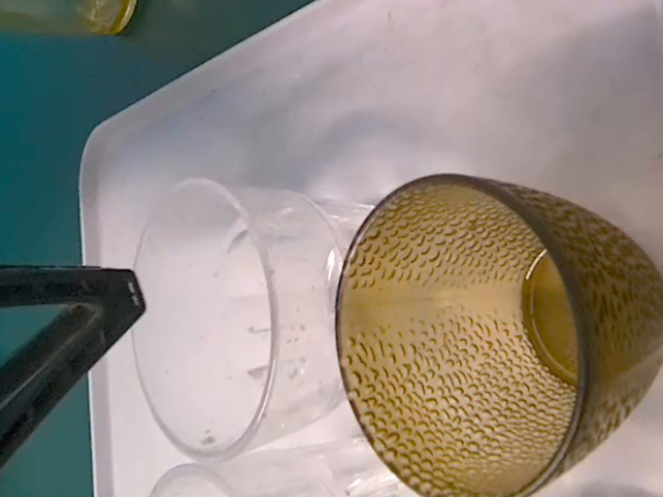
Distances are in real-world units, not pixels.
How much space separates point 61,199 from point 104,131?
4.02 inches

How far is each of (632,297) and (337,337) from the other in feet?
0.246

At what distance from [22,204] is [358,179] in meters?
0.391

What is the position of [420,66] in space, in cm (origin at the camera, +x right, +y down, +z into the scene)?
(3.5, -6.8, 27.0)

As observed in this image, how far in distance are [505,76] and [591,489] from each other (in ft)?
0.430

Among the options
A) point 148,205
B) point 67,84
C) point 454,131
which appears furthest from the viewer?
point 67,84

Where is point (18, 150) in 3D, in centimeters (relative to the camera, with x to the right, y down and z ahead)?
(-25.9, -7.9, 58.6)

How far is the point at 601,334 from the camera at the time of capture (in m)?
0.144

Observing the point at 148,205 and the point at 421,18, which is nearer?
the point at 421,18

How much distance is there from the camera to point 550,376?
8.87 inches

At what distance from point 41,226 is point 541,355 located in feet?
1.439

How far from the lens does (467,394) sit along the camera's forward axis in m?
0.210

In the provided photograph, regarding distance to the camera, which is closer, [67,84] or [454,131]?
[454,131]

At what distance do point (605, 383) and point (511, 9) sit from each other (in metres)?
0.140

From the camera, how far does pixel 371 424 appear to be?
7.27 inches

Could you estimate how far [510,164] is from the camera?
24.1 centimetres

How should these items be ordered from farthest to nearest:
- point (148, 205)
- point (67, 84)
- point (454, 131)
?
point (67, 84) > point (148, 205) > point (454, 131)

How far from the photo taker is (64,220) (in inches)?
20.57

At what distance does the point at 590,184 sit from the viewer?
22.0 cm

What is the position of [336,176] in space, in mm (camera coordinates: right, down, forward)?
(3, -31, 305)

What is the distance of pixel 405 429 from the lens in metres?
0.189

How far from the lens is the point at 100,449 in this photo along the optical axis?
45.7cm
